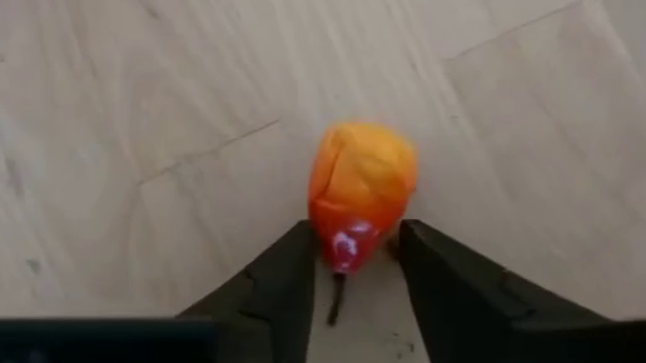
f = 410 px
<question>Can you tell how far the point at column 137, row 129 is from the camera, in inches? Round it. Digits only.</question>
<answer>5</answer>
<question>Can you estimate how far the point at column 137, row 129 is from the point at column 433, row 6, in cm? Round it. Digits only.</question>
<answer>9</answer>
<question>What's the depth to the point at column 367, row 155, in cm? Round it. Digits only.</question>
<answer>9</answer>
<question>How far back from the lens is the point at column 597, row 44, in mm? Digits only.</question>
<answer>109</answer>
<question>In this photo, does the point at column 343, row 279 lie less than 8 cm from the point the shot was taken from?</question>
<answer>No</answer>
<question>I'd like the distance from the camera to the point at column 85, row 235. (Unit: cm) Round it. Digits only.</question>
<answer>11</answer>
